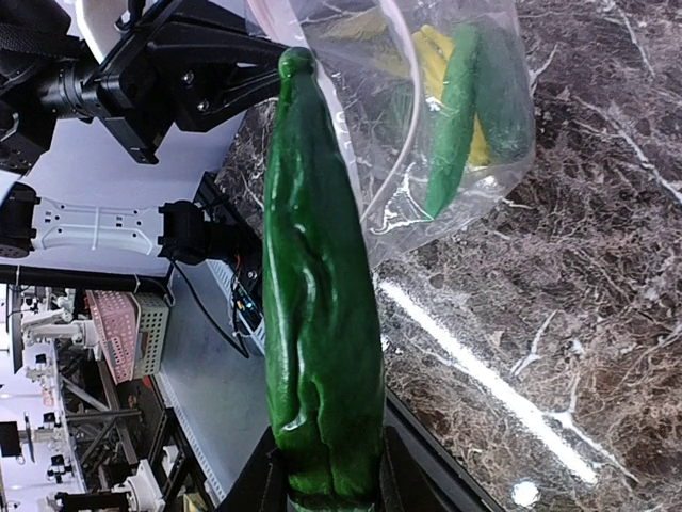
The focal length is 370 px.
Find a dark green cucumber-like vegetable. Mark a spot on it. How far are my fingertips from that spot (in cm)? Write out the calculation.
Where the fingertips would meet: pixel (332, 441), depth ≈ 9.4 cm
Dark green cucumber-like vegetable: pixel (323, 346), depth ≈ 6.6 cm
Forward = object depth − fingertip depth = 6.6 − 9.4 = -2.8 cm
Right of the fingertips ≈ -0.2 cm
Down from the fingertips ≈ -3.5 cm
Distance = √(forward² + right² + down²) = √((-2.8)² + (-0.2)² + (-3.5)²) = 4.5 cm
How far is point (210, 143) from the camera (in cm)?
68.8
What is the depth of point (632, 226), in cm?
23.6
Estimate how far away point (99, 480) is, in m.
2.294
